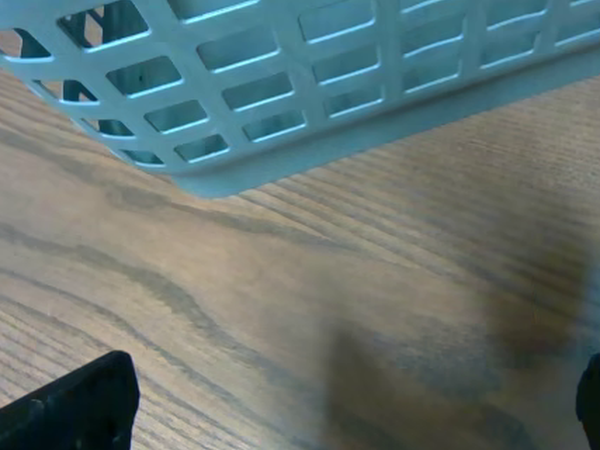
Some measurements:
In the depth comparison of point (127,187) and point (592,380), the closer one is point (592,380).
The camera is separated from point (516,397) by 6.7 inches.
Checking point (300,438) against point (484,172), the one with less depth is point (300,438).
The distance separating point (346,224) and point (592,380) is roughly 5.9 inches.
